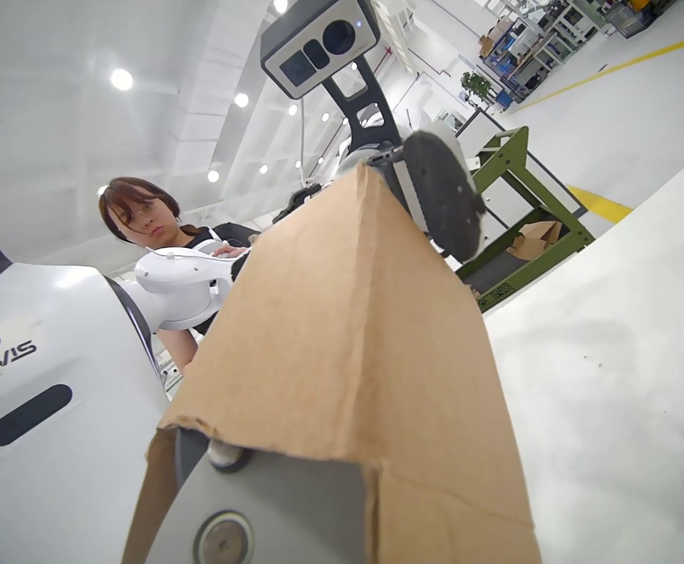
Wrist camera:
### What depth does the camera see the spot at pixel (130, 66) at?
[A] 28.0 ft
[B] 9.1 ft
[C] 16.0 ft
[B]

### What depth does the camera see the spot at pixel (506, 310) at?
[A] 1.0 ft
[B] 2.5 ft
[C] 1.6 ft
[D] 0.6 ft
[C]

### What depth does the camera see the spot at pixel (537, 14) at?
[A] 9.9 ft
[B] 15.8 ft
[A]

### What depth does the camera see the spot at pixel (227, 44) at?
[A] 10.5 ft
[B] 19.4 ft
[A]

